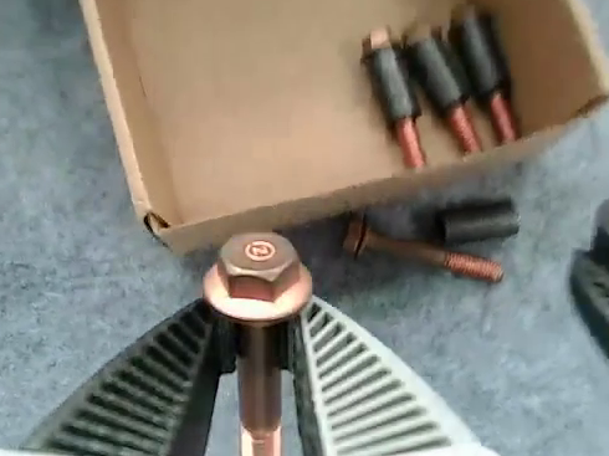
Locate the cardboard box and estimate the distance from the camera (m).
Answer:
(247, 70), 0.273 m

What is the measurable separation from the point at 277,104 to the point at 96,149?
91mm

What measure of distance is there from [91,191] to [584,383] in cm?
23.7

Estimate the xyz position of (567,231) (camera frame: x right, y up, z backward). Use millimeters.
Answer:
(119, -2, -263)

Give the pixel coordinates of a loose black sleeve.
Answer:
(474, 221)

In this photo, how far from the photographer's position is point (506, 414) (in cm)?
24.6

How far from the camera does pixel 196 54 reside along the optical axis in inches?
10.79

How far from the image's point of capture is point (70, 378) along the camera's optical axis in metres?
0.244

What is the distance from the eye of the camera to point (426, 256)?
250mm

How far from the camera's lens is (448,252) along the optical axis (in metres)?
0.251

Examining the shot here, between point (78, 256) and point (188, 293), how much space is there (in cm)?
5.4

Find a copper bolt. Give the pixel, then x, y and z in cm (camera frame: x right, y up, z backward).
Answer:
(257,387), at (-1.0, -3.5, -12.4)

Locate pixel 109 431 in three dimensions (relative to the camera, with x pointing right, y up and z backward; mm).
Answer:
(-30, -31, -84)

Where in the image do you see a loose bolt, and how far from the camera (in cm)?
(420, 252), 25.0 cm

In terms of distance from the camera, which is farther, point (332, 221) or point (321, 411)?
point (332, 221)

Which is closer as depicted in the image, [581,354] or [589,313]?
[589,313]

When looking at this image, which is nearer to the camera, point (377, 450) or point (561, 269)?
point (377, 450)

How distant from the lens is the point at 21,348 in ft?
0.808

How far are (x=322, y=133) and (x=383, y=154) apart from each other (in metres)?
0.030

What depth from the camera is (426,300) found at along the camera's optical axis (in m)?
0.255

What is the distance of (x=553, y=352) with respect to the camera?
0.252m
